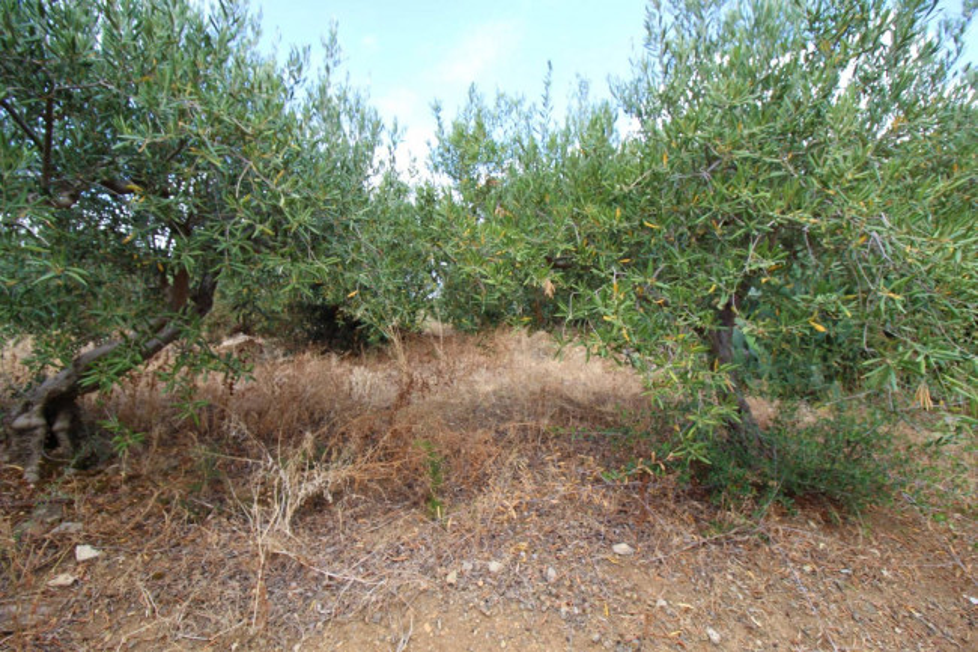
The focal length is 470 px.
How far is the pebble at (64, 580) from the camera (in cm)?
227.1
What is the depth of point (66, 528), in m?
2.600
